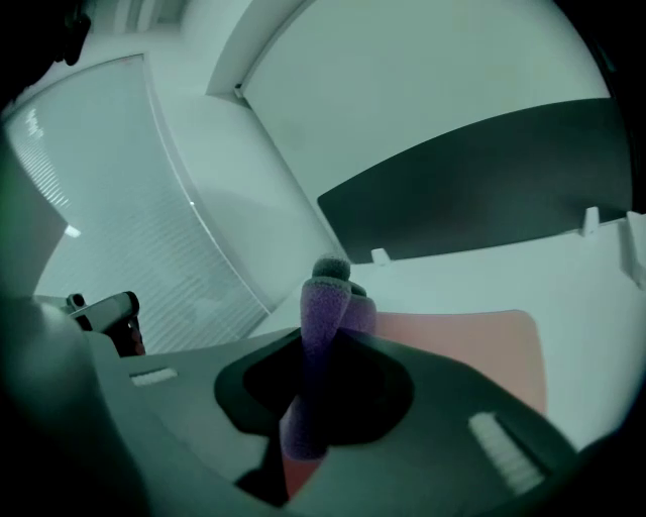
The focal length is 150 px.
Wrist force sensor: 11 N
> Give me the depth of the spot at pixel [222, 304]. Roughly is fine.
approximately 45 cm
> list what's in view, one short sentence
I can see fuzzy purple gripper fingers, a pinkish flat sheet, a white surface, a dark panel with small white supports, a window blind and a grey and black device at the left.
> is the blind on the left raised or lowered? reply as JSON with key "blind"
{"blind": "lowered"}
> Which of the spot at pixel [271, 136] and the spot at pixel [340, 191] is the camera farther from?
the spot at pixel [271, 136]
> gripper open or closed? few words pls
Closed, fingers together.
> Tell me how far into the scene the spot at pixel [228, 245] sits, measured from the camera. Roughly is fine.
approximately 47 cm
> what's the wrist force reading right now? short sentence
The wrist force sensor reads 11 N.
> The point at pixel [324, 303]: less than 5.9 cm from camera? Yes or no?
no
